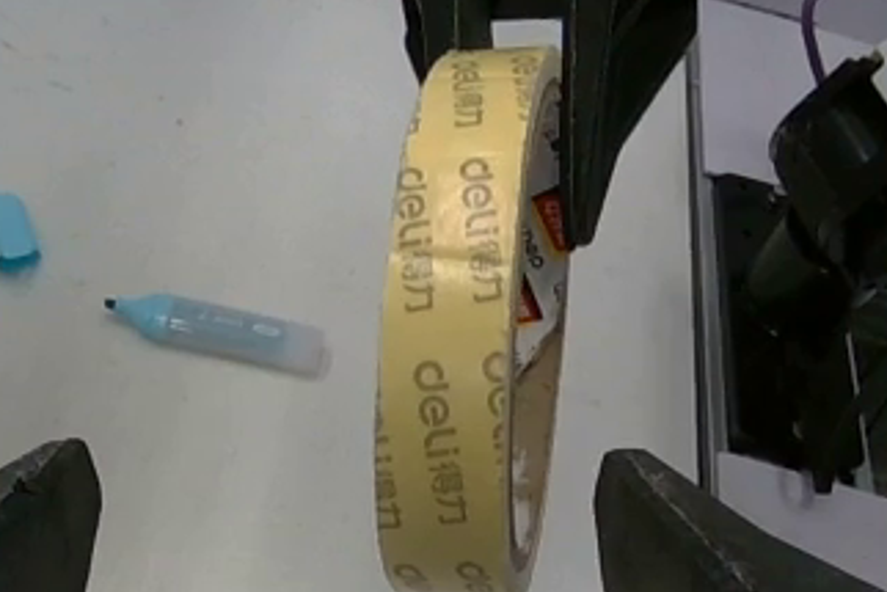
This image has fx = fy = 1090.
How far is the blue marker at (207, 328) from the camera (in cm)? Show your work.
Physical span ≈ 10.5 cm
Endpoints: (104, 307), (323, 353)
Apparent span = sqrt((323 - 104)^2 + (353 - 307)^2) = 224 px
Depth = focal length * physical span / apparent span = 1090 * 10.5 / 224 = 51.1 cm
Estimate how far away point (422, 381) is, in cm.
14.7
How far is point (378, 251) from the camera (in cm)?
57.2
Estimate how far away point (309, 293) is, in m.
0.547
